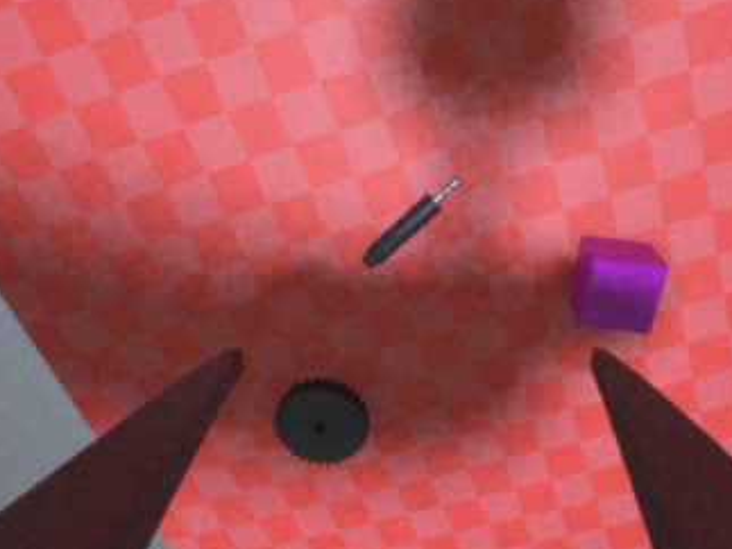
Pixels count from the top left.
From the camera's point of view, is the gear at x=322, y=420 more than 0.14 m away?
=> Yes.
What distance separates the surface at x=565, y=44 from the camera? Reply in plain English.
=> Along the camera's viewing axis, the surface at x=565, y=44 is 0.24 m out.
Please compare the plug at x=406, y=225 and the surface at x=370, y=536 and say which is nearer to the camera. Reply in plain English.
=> Of the plug at x=406, y=225 and the surface at x=370, y=536, the shallower in depth is the plug at x=406, y=225.
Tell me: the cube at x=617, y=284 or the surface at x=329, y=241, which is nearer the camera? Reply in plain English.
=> Out of the cube at x=617, y=284 and the surface at x=329, y=241, closest to the camera is the cube at x=617, y=284.
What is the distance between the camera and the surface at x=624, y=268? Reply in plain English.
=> From where the picture was taken, the surface at x=624, y=268 is about 0.24 m away.
